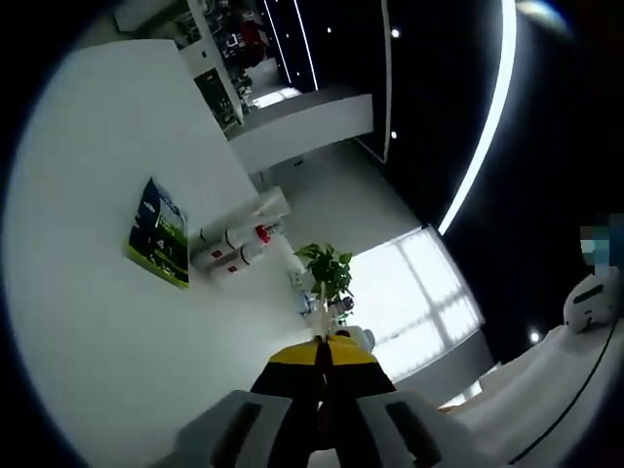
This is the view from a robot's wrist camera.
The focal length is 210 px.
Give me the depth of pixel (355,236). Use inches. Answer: I'd estimate 114.1 in.
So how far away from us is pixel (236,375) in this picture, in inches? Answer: Its depth is about 10.4 in.
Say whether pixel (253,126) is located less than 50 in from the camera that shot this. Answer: No.
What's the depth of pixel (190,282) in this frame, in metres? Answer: It's 0.270 m away.
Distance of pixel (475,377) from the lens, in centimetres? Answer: About 183.6 cm from the camera.
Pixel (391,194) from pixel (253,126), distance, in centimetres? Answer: The distance is about 232.3 cm.
